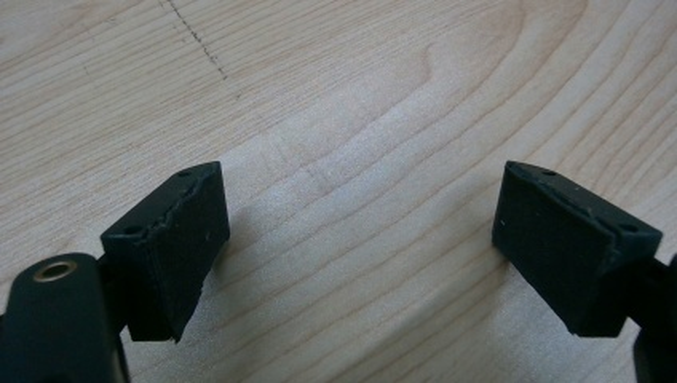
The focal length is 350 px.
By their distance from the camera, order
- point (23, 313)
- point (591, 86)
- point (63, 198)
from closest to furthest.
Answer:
point (23, 313), point (63, 198), point (591, 86)

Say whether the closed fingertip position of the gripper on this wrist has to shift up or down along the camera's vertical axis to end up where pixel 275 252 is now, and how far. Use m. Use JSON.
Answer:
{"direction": "down", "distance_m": 0.023}

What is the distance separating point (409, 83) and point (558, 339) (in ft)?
0.310

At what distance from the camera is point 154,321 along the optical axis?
0.068 metres

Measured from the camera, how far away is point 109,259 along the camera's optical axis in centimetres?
6.3

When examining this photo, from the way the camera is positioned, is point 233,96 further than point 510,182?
Yes

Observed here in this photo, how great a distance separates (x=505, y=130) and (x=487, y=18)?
0.054 metres

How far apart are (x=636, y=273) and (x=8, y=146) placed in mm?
176

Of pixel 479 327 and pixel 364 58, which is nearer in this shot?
pixel 479 327

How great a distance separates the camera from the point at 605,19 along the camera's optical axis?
0.467ft

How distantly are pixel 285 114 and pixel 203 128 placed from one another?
1.12 inches

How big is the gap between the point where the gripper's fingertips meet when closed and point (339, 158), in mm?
12

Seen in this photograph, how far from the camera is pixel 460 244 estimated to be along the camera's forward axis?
106mm

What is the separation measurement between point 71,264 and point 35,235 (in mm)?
59

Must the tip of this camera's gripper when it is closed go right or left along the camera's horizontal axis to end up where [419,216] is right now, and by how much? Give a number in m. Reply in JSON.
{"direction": "right", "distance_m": 0.021}

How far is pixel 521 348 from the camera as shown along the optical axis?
0.309ft

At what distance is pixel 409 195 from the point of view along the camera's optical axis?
11.2cm

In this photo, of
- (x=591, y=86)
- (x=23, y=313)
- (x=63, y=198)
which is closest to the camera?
(x=23, y=313)

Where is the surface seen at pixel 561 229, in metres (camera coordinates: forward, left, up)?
(0.073, -0.047, -0.008)

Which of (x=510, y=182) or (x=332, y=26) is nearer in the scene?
(x=510, y=182)

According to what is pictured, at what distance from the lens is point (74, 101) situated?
0.404ft

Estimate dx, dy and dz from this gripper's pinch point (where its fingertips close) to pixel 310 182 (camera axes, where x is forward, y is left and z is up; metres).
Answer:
(0.005, 0.014, -0.002)

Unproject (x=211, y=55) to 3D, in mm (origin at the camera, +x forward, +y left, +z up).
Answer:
(132, 49, 53)

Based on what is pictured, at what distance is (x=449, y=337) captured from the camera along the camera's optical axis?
0.312ft

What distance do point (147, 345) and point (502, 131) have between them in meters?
0.129

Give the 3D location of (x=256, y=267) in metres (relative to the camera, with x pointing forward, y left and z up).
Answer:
(0.102, 0.024, -0.022)

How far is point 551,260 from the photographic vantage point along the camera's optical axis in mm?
76
